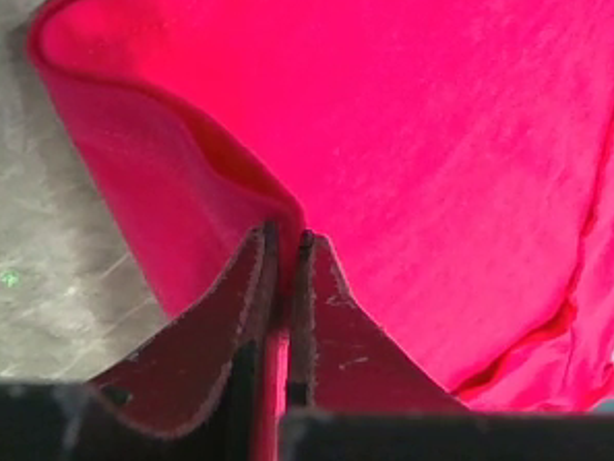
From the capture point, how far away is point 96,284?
0.241 metres

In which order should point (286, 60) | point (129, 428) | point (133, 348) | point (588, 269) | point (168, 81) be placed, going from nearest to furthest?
point (129, 428) → point (168, 81) → point (286, 60) → point (133, 348) → point (588, 269)

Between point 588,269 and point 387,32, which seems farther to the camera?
point 588,269

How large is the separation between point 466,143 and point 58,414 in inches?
11.24

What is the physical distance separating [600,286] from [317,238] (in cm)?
44.3

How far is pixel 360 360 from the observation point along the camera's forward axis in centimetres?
8.8

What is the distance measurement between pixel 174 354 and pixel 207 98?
126 mm

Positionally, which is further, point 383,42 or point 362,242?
point 362,242

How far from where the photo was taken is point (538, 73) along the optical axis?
0.304m

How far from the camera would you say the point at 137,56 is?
7.16 inches

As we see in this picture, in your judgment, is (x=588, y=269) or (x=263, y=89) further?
(x=588, y=269)

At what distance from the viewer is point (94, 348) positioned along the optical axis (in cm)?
26.4

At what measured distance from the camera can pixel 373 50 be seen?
0.771 ft

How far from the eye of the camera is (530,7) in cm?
26.9

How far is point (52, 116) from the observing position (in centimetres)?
18.8

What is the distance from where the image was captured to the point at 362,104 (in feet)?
0.824

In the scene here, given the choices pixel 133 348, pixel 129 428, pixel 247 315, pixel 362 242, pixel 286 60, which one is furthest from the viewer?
pixel 362 242

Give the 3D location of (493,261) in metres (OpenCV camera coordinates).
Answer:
(0.094, 0.015, 0.408)

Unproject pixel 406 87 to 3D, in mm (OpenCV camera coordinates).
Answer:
(32, -46, 259)

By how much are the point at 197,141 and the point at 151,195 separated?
2.4 cm

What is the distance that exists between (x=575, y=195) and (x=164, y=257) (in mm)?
277

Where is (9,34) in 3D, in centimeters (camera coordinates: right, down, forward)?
(-6.2, -4.1, 16.6)

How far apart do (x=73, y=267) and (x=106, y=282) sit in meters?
0.015
